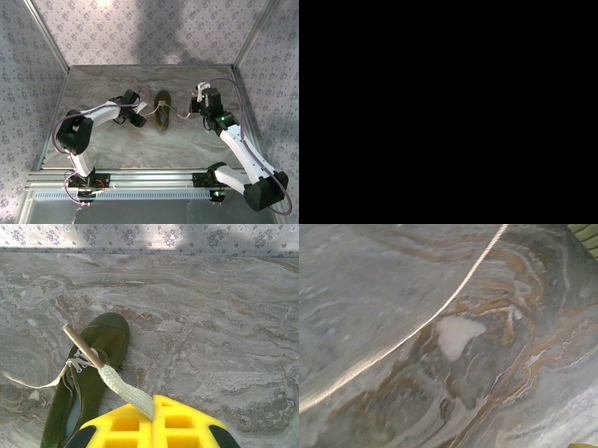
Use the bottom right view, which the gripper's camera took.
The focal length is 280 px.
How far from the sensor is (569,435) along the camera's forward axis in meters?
0.127

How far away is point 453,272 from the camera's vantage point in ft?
0.410

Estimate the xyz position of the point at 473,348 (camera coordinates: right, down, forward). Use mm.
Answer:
(11, 6, 125)

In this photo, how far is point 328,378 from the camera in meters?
0.120

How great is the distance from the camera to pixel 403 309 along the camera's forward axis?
123 millimetres

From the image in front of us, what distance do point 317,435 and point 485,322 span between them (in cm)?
8.9

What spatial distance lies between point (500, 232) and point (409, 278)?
4.6 centimetres

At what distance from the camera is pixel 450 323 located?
0.124 metres

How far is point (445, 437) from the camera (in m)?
0.123

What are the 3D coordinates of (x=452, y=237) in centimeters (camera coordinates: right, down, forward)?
(0.2, -4.3, 12.5)

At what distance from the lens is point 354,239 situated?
122 mm

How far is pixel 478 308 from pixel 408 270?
0.114ft

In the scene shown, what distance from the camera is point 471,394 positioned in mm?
124

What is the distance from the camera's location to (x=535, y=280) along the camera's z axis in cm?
12.8

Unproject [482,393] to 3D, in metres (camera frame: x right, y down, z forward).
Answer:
(0.015, 0.026, 0.125)

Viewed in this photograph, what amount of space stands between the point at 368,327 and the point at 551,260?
88 millimetres

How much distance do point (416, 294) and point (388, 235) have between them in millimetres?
28
